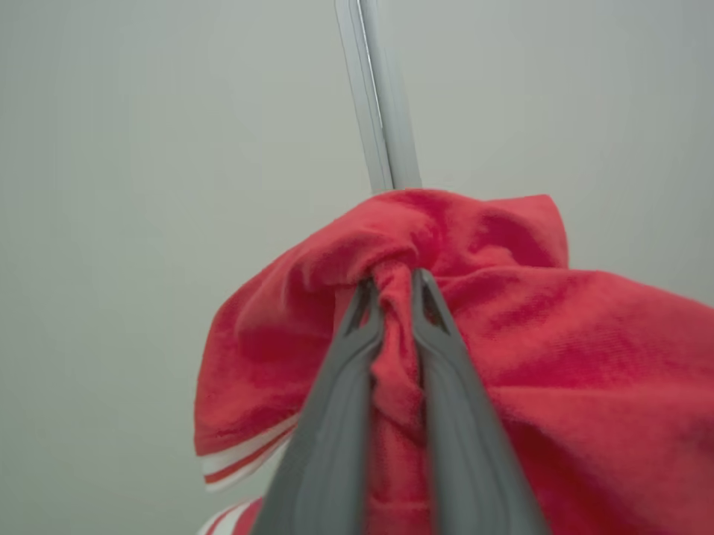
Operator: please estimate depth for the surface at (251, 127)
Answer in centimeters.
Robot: 43.0 cm.
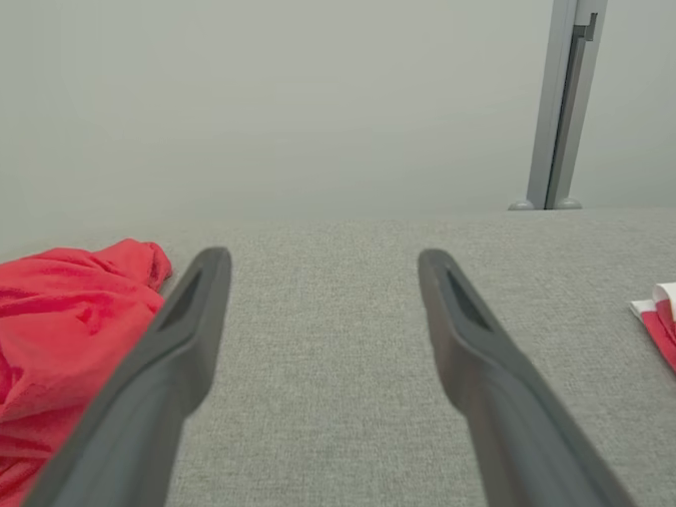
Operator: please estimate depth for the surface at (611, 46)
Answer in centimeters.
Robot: 61.7 cm.
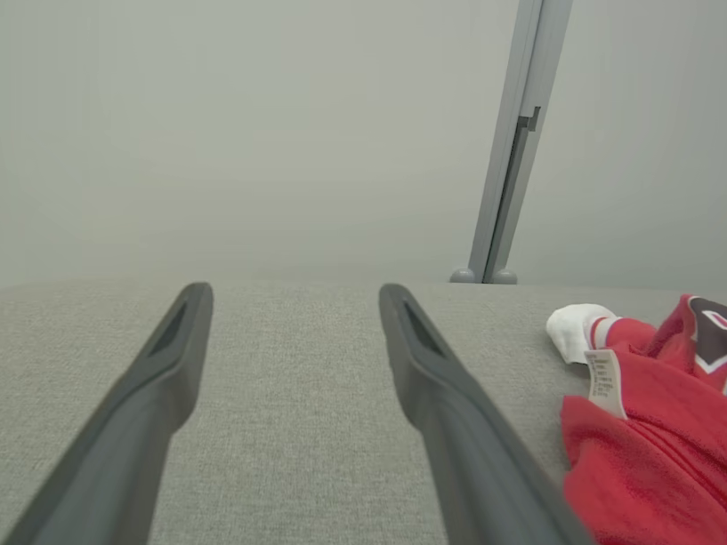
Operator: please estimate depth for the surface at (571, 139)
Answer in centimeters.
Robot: 66.6 cm.
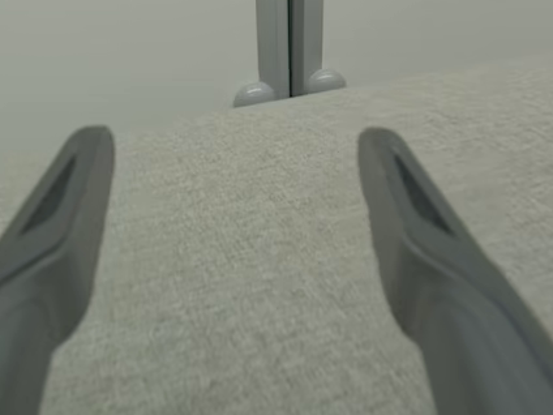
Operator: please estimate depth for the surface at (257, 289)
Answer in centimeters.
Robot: 17.0 cm.
